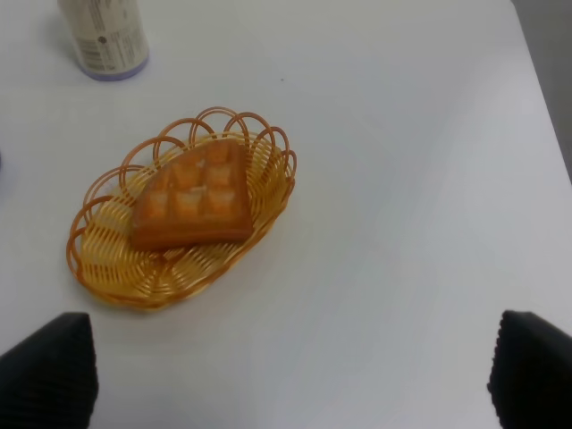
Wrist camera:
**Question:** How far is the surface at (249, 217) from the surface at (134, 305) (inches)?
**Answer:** 3.8 in.

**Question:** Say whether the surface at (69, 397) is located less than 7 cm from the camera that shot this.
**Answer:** No.

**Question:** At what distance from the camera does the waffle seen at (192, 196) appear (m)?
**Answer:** 0.373 m.

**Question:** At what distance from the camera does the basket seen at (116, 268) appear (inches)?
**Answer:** 14.9 in.

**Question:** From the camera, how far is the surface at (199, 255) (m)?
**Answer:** 0.387 m.

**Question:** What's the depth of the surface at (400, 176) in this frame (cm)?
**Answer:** 44.4 cm.

